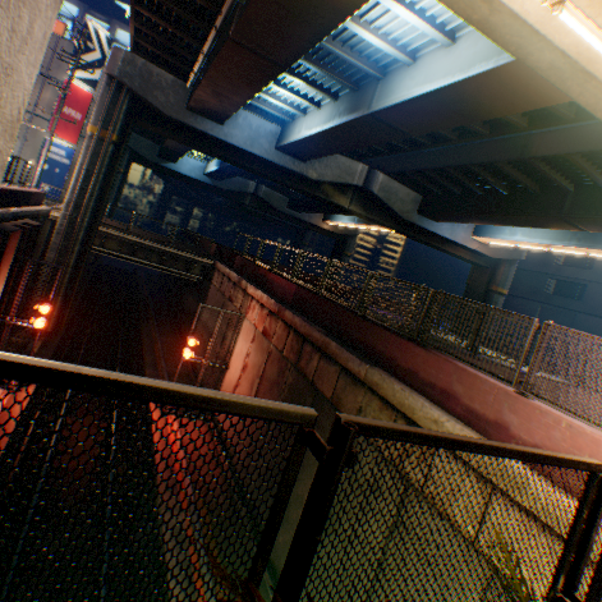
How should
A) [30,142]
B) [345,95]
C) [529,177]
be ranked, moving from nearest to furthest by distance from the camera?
[345,95], [529,177], [30,142]

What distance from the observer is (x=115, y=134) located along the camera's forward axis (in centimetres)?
2070

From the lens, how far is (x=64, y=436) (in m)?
16.1

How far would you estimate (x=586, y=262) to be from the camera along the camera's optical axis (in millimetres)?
39306

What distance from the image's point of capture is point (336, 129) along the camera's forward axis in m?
17.0

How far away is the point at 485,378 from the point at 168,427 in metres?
13.4

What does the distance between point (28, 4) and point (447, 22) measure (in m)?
11.1

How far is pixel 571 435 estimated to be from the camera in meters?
5.92

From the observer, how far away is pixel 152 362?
23173mm

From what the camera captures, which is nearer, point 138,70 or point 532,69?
point 532,69

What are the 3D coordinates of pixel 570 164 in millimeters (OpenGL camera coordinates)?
(11513, 5897, -17111)

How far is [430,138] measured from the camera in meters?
19.3

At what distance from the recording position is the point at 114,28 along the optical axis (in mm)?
51206

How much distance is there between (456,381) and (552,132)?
14.2m

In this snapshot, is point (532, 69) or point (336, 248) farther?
point (336, 248)

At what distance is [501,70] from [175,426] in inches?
649

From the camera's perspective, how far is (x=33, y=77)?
3523mm

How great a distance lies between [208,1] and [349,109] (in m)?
6.32

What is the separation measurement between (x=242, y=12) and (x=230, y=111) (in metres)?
9.14

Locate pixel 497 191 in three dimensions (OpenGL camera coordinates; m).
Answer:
(11.02, 6.24, -22.55)

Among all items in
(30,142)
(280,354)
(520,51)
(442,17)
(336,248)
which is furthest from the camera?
(336,248)

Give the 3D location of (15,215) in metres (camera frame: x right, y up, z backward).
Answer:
(-10.84, 3.30, -15.13)

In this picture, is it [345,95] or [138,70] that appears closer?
[345,95]
